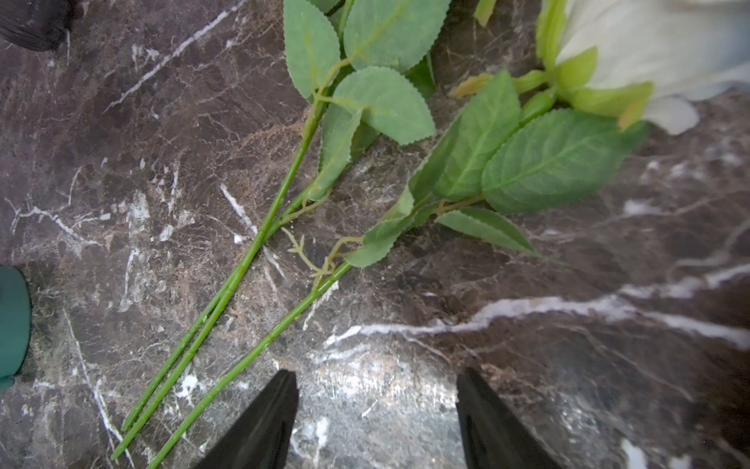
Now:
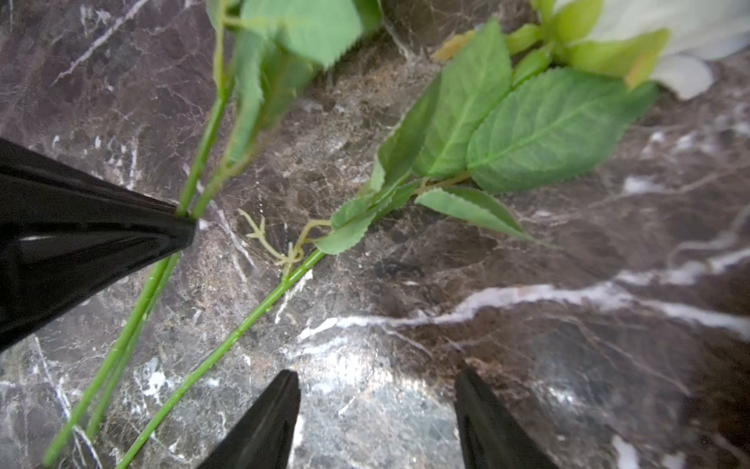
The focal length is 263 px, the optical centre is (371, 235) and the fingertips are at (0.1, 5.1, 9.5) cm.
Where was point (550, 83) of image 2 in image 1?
[555, 121]
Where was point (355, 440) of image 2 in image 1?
[377, 441]
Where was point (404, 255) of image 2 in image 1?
[423, 268]
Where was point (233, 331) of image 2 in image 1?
[264, 337]
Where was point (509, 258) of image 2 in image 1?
[520, 272]
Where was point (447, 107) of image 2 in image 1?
[464, 141]
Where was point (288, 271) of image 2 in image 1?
[318, 282]
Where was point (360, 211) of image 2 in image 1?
[390, 231]
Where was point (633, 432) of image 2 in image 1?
[641, 436]
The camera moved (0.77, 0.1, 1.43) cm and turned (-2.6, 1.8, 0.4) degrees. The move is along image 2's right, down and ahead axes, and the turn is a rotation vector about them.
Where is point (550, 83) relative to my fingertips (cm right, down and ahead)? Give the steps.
Same point in image 1: (555, 121)
Lens distortion: small
Corrected for the turn = (555, 121) rotated by (2.6, -1.8, -0.4) degrees = (546, 108)
Parallax in y = 108 - 83 = 25 px
Pixels from centre = 108 - 235 = -127 px
Depth = (focal length * move down - pixels from centre * move ahead) / parallax = (263 * 0.1 - (-127) * 1.43) / 25 = (26.3 - (-181.61)) / 25 = 207.91 / 25 = 8.3 cm
Right of the camera ≈ 5.7 cm
Down from the camera ≈ -4.5 cm
Offset = (right, down, depth) - fingertips = (5.7, -4.5, 8.3) - (0.1, 5.1, 9.5) = (5.6, -9.6, -1.2) cm
Is that point where the fingertips would close? no
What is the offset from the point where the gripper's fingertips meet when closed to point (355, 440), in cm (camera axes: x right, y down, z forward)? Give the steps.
Same point in image 1: (377, 441)
Lens distortion: small
Corrected for the turn = (377, 441) rotated by (2.6, -1.8, -0.4) degrees = (370, 422)
Parallax in y = 422 - 440 = -18 px
Pixels from centre = 422 - 235 = 187 px
Depth = (focal length * move down - pixels from centre * move ahead) / parallax = (263 * 0.1 - 187 * 1.43) / (-18) = (26.3 - 267.41) / (-18) = -241.11 / (-18) = 13.4 cm
Right of the camera ≈ -0.8 cm
Down from the camera ≈ 9.8 cm
Offset = (right, down, depth) - fingertips = (-0.8, 9.8, 13.4) - (0.1, 5.1, 9.5) = (-0.9, 4.7, 3.9) cm
Is that point where the fingertips would close? no
